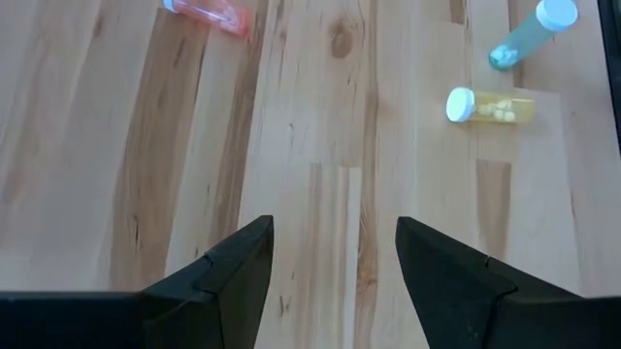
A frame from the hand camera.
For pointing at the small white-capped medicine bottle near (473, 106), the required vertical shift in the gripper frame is up.
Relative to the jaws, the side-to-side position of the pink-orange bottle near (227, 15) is 78 mm left.
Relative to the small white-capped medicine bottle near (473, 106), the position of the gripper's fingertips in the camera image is lower.
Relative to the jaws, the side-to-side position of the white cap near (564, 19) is 163 mm right.
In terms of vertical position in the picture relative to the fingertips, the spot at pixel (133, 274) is further down.
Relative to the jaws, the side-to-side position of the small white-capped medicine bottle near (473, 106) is 111 mm right.
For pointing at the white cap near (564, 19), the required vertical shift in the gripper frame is up.
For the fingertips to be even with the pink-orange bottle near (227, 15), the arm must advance 180 mm.
